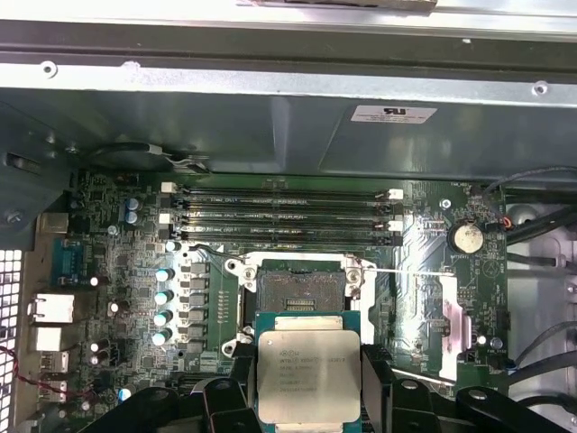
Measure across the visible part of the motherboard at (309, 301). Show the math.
Real span ≈ 28.5 cm
Opposite edges: (74, 301), (506, 301)
Span in pixels = 506 − 74 = 432 px
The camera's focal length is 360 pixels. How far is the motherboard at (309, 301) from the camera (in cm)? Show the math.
Distance from the camera = focal length × real span / span in pixels = 360 × 28.5 / 432 = 23.8 cm
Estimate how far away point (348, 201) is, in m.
0.246
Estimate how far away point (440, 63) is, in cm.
9.9
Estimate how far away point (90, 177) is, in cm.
24.7
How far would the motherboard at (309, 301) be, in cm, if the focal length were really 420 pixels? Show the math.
Distance from the camera = focal length × real span / span in pixels = 420 × 28.5 / 432 = 27.7 cm
